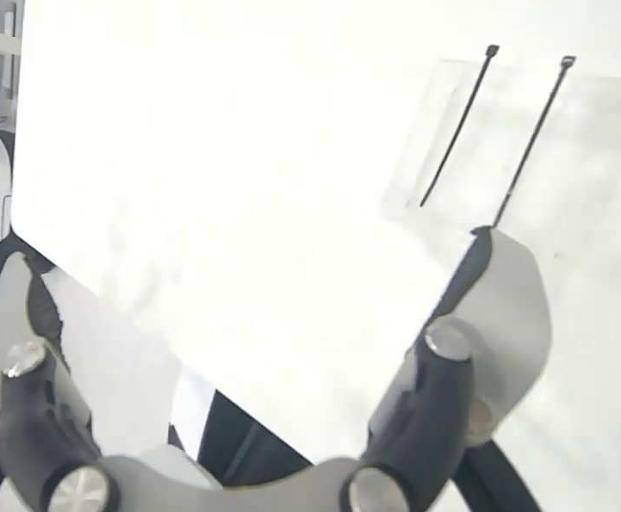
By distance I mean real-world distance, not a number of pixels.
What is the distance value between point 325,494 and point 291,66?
0.991 feet

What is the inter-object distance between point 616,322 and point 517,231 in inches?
2.50

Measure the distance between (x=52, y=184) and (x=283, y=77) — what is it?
41.4 cm

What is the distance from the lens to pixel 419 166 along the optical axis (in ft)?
0.871

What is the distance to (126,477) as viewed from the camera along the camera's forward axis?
0.066 meters

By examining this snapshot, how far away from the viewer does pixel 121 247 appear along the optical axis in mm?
453

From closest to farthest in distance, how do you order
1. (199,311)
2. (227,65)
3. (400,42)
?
(400,42)
(227,65)
(199,311)

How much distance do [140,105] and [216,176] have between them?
13.9 cm

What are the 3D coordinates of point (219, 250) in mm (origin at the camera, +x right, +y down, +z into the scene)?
(-93, -7, 372)

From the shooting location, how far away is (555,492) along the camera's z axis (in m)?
0.247

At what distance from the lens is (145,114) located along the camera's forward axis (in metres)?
0.393

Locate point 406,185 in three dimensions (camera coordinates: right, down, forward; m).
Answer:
(0.064, -0.050, 0.272)

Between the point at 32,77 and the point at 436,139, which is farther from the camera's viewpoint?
the point at 32,77

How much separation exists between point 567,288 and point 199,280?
301mm

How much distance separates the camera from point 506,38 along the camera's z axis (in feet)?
0.754

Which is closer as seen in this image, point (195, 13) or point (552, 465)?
point (552, 465)

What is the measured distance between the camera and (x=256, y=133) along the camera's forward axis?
0.328m

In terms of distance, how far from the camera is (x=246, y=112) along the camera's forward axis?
329 millimetres

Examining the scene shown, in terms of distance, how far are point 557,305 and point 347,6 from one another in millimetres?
238

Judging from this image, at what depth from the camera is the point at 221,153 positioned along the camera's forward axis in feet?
1.151

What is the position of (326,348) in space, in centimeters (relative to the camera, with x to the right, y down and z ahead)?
(0.9, 7.3, 32.1)

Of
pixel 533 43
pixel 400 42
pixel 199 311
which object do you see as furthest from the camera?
pixel 199 311

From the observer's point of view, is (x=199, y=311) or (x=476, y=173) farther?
(x=199, y=311)
